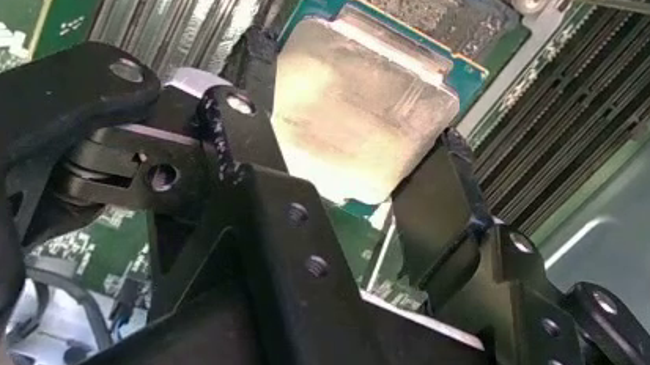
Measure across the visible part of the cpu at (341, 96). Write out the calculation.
True span: about 4.2 cm
Edge pixels: (278, 59), (430, 148)
Span in the image = sqrt((430 - 278)^2 + (148 - 59)^2) = 176 px
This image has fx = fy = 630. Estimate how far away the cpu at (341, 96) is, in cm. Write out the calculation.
Distance = focal length * true span / span in the image = 630 * 4.2 / 176 = 15.0 cm
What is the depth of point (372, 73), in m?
0.14
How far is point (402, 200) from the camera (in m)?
0.15
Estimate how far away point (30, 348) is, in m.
0.28
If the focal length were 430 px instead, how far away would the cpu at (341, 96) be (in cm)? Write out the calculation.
Distance = focal length * true span / span in the image = 430 * 4.2 / 176 = 10.3 cm
